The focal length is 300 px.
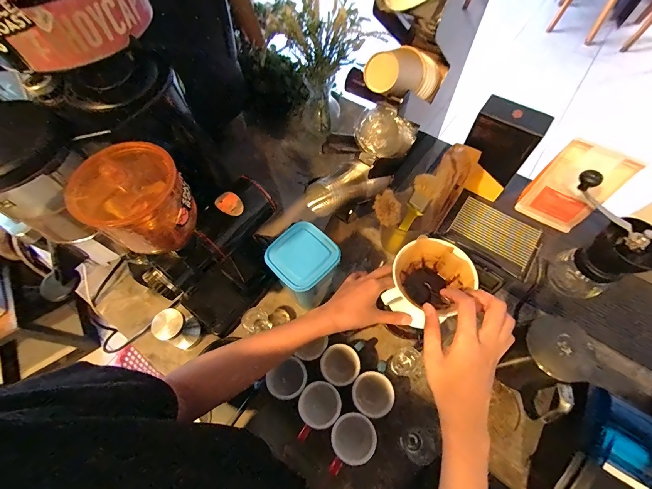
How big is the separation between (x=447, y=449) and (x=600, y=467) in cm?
24.1

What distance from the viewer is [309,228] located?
48.8cm

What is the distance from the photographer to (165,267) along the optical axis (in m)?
0.42

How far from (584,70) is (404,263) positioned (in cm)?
258.7

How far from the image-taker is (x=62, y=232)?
0.39 m

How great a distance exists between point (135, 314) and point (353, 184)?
1.586 feet

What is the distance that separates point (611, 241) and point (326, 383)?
50.8 centimetres

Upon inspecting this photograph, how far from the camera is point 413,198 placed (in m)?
0.53

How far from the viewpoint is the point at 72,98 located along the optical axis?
1.209ft

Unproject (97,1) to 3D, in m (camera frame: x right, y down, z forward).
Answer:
(-0.205, -0.218, 0.271)

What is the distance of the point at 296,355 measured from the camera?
0.49 metres

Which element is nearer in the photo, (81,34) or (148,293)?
(81,34)

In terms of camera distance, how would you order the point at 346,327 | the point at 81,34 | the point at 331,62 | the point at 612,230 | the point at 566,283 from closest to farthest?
the point at 81,34, the point at 346,327, the point at 612,230, the point at 566,283, the point at 331,62

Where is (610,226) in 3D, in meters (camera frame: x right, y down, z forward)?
(0.455, -0.028, 0.484)

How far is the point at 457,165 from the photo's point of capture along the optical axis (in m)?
0.60

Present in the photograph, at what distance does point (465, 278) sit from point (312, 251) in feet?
0.75

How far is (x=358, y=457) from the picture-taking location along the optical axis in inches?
16.92

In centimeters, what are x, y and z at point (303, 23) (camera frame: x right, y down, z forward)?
(-4.8, -46.7, 63.9)

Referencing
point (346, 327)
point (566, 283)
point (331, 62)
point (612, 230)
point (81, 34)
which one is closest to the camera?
point (81, 34)

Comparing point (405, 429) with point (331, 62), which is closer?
point (405, 429)

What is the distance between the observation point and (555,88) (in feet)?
6.74

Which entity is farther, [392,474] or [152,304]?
[152,304]

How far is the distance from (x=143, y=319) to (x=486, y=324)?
1.909 feet
